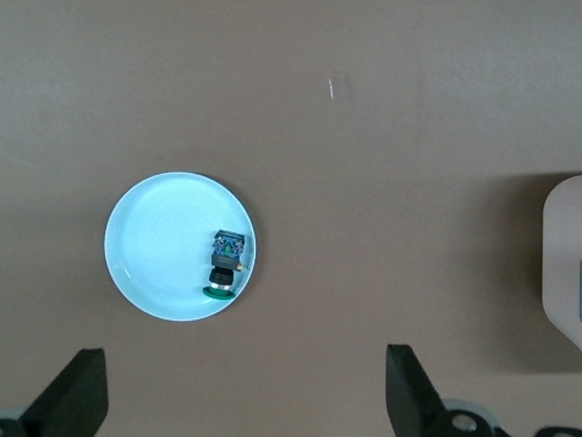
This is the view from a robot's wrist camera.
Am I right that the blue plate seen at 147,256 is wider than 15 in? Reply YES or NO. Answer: NO
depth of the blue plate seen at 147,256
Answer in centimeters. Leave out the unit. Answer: 59.0
